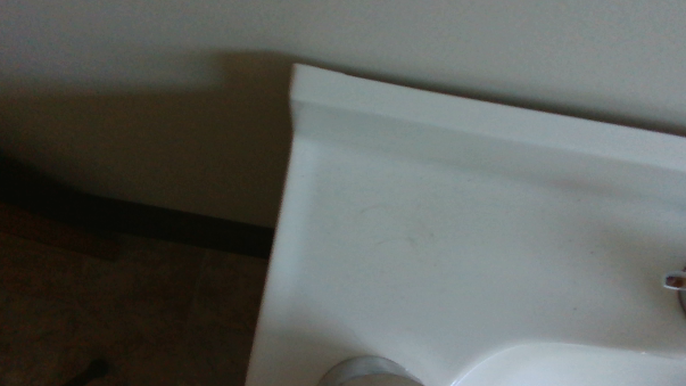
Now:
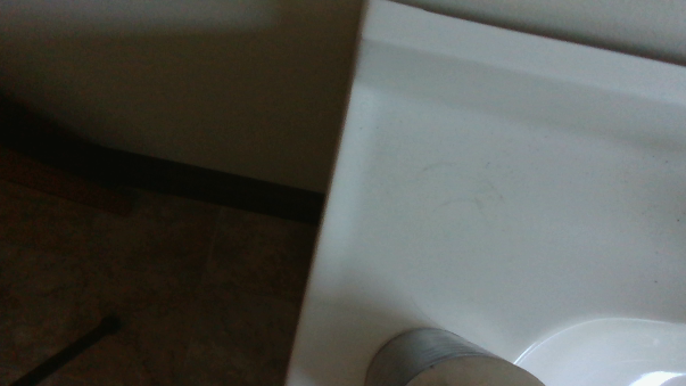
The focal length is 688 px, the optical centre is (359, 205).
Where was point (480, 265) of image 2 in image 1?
[414, 297]
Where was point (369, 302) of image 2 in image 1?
[313, 334]
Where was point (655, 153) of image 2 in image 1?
[568, 191]
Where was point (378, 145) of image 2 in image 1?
[319, 190]
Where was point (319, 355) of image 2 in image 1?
[268, 384]
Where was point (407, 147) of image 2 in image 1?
[346, 192]
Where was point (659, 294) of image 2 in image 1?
[576, 319]
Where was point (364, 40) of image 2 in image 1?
[293, 100]
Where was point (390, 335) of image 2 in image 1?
[333, 364]
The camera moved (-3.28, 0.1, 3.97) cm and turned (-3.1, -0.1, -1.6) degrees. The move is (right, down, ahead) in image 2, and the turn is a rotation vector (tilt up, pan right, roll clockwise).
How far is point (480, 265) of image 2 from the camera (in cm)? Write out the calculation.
Same point in image 1: (414, 297)
Lens distortion: small
Corrected for the turn = (414, 297) rotated by (3.1, 0.1, 1.6) degrees = (413, 261)
Shift in x = 413 - 480 = -67 px
Pixels from centre = 413 - 359 = 54 px
Depth = (focal length × move right - pixels from centre × move ahead) / shift = (688 × (-3.28) - 54 × 3.97) / (-67) = (-2256.64 - 214.38) / (-67) = -2471.02 / (-67) = 36.9 cm
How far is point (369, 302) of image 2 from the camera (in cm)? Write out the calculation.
Same point in image 1: (313, 334)
Lens distortion: small
Corrected for the turn = (313, 334) rotated by (3.1, 0.1, 1.6) degrees = (312, 295)
Shift in x = 312 - 369 = -57 px
Pixels from centre = 312 - 359 = -47 px
Depth = (focal length × move right - pixels from centre × move ahead) / shift = (688 × (-3.28) - (-47) × 3.97) / (-57) = (-2256.64 - (-186.59)) / (-57) = -2070.05 / (-57) = 36.3 cm
